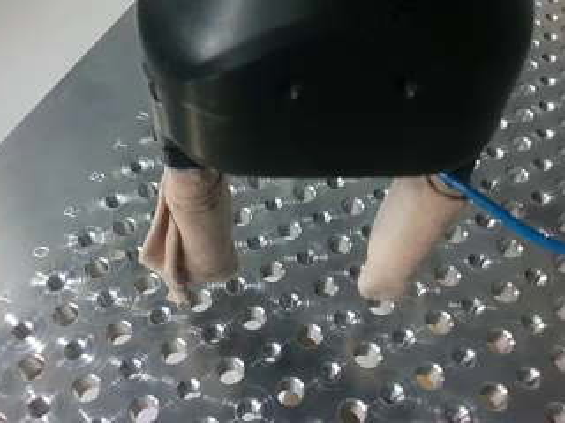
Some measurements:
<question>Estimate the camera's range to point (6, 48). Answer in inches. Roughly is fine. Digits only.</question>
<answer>11</answer>
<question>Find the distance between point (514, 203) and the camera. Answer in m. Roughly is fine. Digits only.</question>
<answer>0.22</answer>
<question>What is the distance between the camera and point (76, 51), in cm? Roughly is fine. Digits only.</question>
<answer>28</answer>
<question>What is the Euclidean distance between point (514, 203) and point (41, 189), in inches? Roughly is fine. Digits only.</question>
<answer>7</answer>
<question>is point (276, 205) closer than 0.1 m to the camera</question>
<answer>Nope.</answer>
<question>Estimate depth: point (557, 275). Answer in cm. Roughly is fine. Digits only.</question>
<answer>20</answer>
